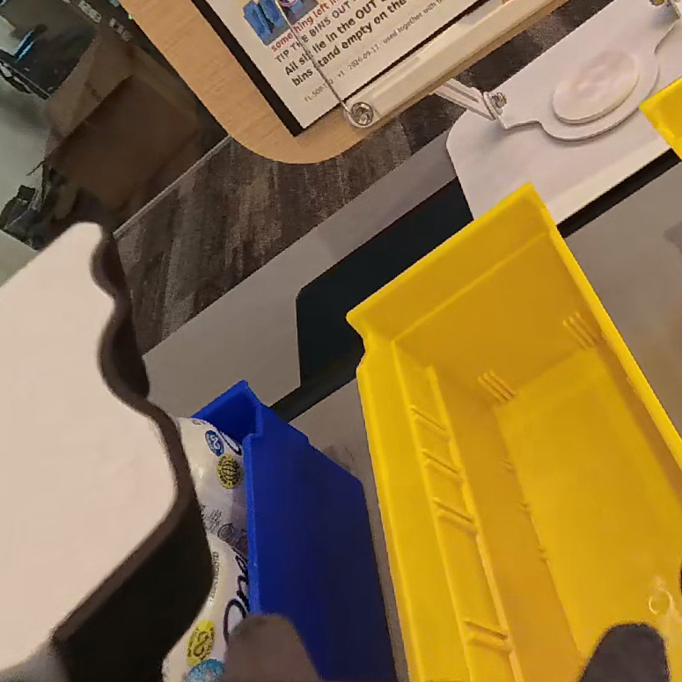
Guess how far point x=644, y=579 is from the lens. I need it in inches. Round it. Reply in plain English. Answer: Maybe 11 inches.
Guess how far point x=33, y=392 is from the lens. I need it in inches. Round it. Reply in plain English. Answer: Maybe 4 inches.
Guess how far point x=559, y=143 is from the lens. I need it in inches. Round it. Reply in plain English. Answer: Maybe 17 inches.
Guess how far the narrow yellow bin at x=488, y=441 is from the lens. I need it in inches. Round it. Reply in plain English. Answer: Maybe 14 inches.
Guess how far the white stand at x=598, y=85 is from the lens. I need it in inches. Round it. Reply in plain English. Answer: Maybe 17 inches.
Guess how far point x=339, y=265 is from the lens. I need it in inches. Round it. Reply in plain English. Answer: Maybe 22 inches.
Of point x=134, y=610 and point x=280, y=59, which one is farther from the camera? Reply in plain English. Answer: Point x=280, y=59 is the more distant one.
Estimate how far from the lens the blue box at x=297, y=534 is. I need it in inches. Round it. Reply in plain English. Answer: 13 inches, roughly.
